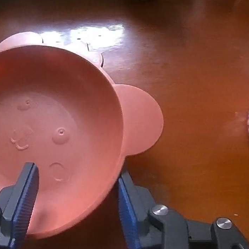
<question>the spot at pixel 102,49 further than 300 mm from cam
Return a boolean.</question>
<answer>false</answer>
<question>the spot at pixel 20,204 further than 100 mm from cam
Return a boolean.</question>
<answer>false</answer>
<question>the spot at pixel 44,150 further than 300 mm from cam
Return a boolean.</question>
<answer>false</answer>
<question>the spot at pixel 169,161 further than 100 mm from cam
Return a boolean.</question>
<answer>true</answer>
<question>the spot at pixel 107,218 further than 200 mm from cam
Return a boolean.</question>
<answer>false</answer>
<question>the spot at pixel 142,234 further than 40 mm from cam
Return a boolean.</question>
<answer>true</answer>
